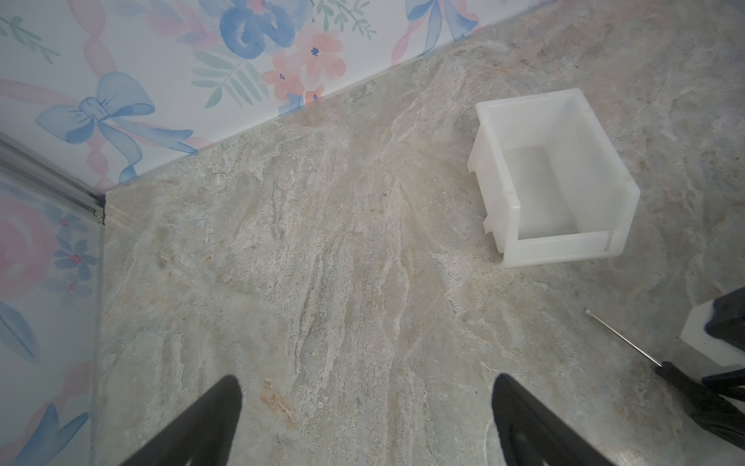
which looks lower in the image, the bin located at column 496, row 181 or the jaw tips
the jaw tips
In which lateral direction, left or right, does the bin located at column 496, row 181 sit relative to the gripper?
right
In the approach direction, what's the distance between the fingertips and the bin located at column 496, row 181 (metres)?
0.211
